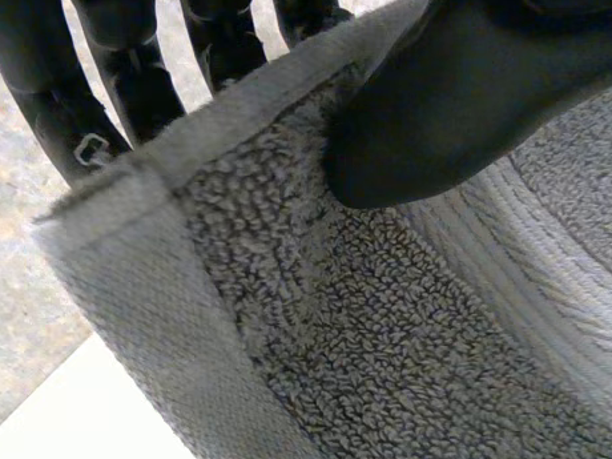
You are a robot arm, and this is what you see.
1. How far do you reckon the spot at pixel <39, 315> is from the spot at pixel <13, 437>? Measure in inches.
5 inches
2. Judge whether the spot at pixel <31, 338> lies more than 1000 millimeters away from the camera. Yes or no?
no
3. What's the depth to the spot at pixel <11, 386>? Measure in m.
0.54 meters
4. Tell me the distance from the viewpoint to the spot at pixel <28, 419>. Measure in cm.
50 centimeters
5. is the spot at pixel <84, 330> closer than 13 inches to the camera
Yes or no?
no
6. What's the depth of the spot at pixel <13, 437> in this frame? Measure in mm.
488 millimeters
